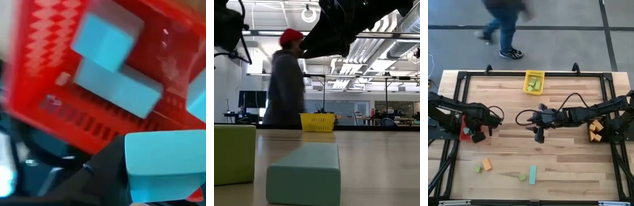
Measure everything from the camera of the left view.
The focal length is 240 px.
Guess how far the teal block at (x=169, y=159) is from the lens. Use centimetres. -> Approx. 7.7 cm
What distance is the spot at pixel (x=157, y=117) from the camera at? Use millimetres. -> Approx. 201 mm
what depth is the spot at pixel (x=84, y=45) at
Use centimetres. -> Approx. 15.3 cm
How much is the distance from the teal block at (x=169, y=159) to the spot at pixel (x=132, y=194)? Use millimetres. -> Approx. 26 mm
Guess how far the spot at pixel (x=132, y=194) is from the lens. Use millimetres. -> Approx. 94 mm
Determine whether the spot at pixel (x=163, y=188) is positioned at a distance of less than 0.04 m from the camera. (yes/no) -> No
